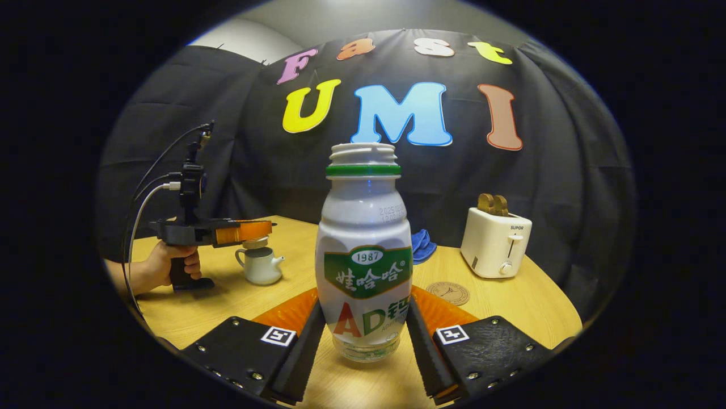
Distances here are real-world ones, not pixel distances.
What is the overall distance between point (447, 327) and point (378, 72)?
87.2 centimetres

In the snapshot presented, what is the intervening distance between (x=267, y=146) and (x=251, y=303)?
2.777 ft

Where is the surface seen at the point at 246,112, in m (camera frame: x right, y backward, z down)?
(-0.718, -0.772, -0.667)

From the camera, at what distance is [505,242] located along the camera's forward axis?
0.290m

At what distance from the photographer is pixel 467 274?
0.368 m

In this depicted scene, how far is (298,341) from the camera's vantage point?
62mm

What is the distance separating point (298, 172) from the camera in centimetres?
74.2

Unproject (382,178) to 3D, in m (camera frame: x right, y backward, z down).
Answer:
(0.008, -0.079, -0.015)

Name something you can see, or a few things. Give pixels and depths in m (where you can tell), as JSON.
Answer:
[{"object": "lid", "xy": [255, 243], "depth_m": 0.286}, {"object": "white open-necked water bottle", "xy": [366, 255]}, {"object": "round cork coaster", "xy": [448, 292], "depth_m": 0.298}, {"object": "white teapot", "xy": [260, 266], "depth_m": 0.285}, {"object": "white toaster", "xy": [496, 241], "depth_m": 0.300}]

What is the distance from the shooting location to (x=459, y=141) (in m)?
0.496

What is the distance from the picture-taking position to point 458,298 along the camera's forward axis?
0.899 ft

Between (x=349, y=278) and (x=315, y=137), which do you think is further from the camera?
(x=315, y=137)

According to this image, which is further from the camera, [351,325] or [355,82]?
[355,82]

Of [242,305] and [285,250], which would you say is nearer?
[242,305]

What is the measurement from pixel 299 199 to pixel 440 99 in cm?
73.2

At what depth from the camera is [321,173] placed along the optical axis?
0.701 metres

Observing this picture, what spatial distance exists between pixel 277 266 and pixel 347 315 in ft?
0.961

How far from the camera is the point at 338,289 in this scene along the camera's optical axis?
0.260 feet
